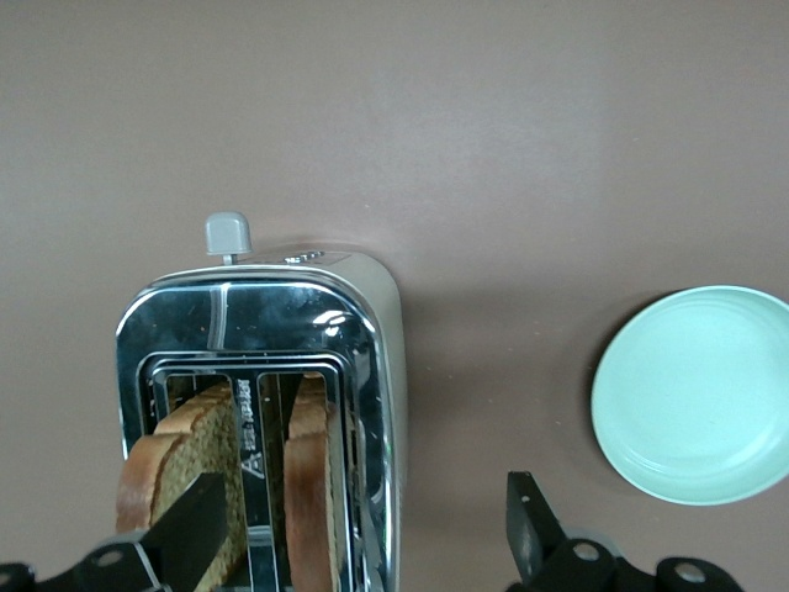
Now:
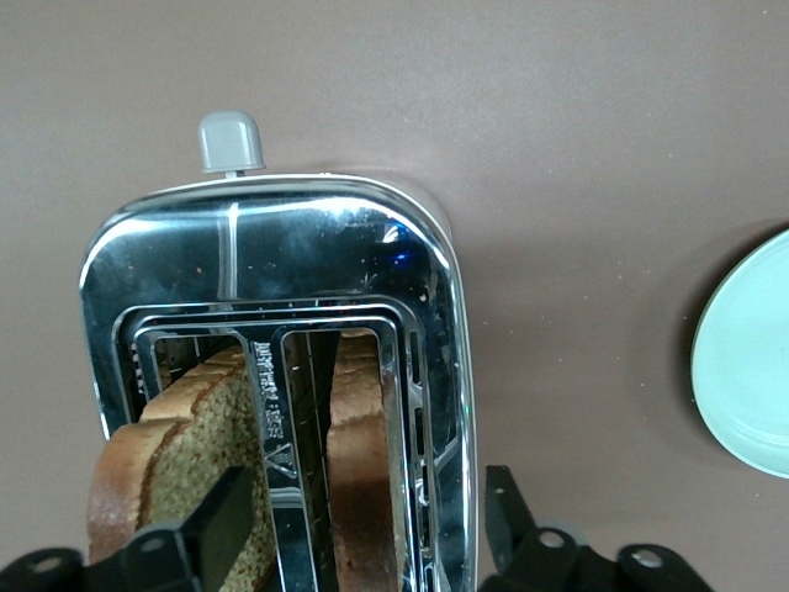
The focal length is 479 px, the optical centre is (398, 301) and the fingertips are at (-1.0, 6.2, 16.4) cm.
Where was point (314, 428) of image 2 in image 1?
[280, 445]
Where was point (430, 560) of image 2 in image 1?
[361, 540]
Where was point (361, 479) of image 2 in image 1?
[305, 473]
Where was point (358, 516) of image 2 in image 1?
[303, 499]
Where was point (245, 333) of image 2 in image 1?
[232, 373]
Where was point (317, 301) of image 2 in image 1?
[284, 352]
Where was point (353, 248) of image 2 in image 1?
[308, 317]
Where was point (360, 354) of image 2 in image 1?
[315, 390]
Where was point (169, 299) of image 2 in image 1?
[180, 348]
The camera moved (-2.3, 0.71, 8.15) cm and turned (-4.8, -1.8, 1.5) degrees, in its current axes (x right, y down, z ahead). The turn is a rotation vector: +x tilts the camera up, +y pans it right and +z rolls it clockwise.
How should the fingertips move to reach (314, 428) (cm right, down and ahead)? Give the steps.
Same point in image 1: (280, 445)
Lens distortion: small
Without the rotation = (280, 445) rotated by (4.8, 1.8, -1.5) degrees = (301, 404)
Shift in y = 404 − 428 = -24 px
Pixels from centre = 404 − 301 = 103 px
Depth = (focal length × move down − pixels from centre × move ahead) ÷ shift = (479 × 0.71 − 103 × 8.15) ÷ (-24) = (340.09 − 839.45) ÷ (-24) = -499.36 ÷ (-24) = 20.8 cm
Right of the camera = (x − centre x) × depth ÷ focal length = (314 − 398) × 20.8 ÷ 479 = -3.6 cm
Down from the camera = (y − centre y) × depth ÷ focal length = (428 − 301) × 20.8 ÷ 479 = 5.5 cm
From the fingertips = (right, down, depth) − fingertips = (-3.6, 5.5, 20.8) − (-1.0, 6.2, 16.4) = (-2.6, -0.7, 4.4) cm
If I closed now, would that point be between the fingertips? no
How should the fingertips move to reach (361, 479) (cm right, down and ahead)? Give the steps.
Same point in image 1: (305, 473)
Lens distortion: small
Without the rotation = (305, 473) rotated by (4.8, 1.8, -1.5) degrees = (327, 430)
Shift in y = 430 − 479 = -49 px
Pixels from centre = 430 − 301 = 129 px
Depth = (focal length × move down − pixels from centre × move ahead) ÷ shift = (479 × 0.71 − 129 × 8.15) ÷ (-49) = (340.09 − 1051.35) ÷ (-49) = -711.26 ÷ (-49) = 14.5 cm
Right of the camera = (x − centre x) × depth ÷ focal length = (361 − 398) × 14.5 ÷ 479 = -1.1 cm
Down from the camera = (y − centre y) × depth ÷ focal length = (479 − 301) × 14.5 ÷ 479 = 5.4 cm
From the fingertips = (right, down, depth) − fingertips = (-1.1, 5.4, 14.5) − (-1.0, 6.2, 16.4) = (-0.1, -0.8, -1.9) cm
If I closed now, would that point be between the fingertips? yes
